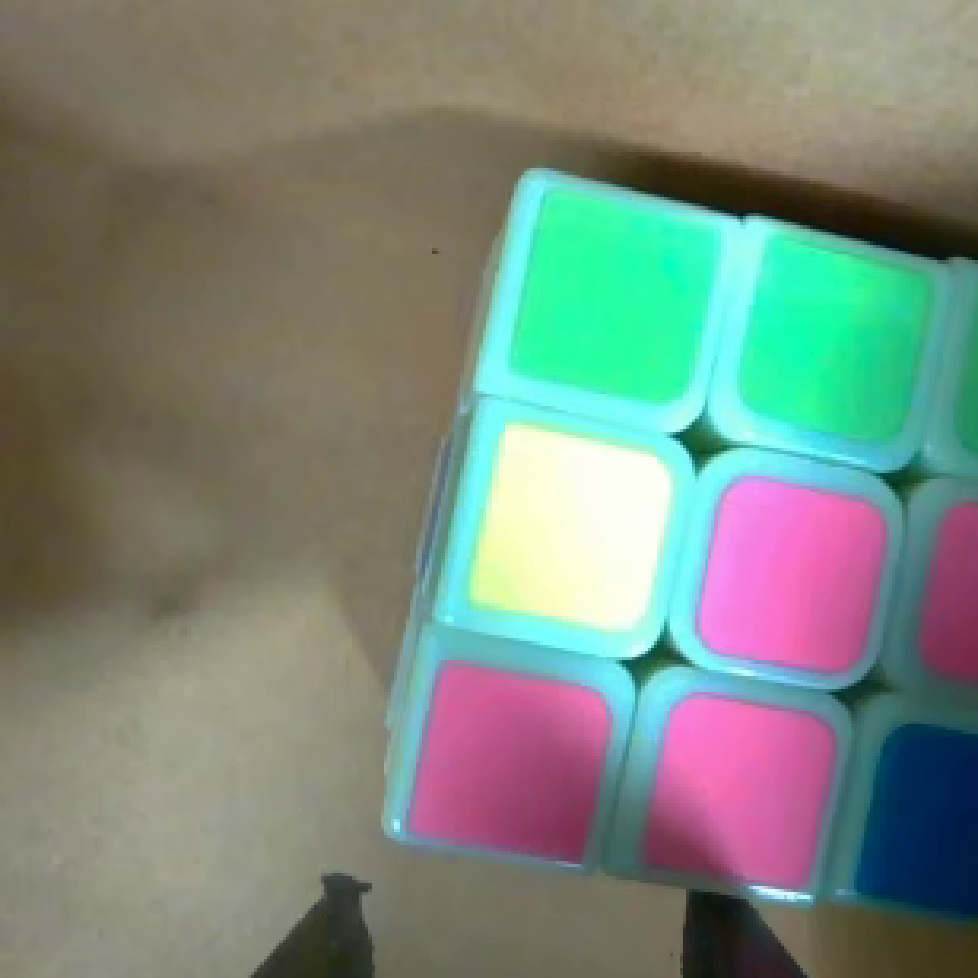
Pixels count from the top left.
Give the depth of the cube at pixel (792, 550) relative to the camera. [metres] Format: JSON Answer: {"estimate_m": 0.083}
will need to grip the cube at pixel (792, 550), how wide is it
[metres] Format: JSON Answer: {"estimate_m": 0.018}
